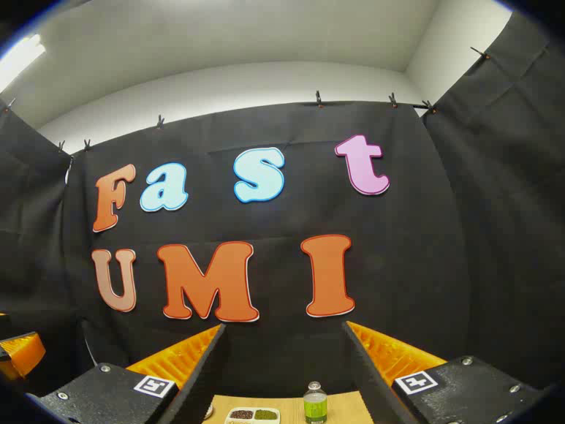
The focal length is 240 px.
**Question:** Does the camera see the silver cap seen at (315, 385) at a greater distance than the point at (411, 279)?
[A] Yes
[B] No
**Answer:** B

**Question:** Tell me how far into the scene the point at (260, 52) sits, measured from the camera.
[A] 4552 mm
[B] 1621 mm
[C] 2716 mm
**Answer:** B

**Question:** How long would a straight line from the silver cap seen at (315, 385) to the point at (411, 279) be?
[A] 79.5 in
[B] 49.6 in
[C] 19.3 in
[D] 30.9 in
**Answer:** C

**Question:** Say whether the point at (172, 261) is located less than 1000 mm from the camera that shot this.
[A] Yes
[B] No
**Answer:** A

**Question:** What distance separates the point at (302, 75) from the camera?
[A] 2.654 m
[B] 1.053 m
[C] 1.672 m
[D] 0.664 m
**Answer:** C

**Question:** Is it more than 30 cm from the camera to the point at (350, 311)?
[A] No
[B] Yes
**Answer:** B

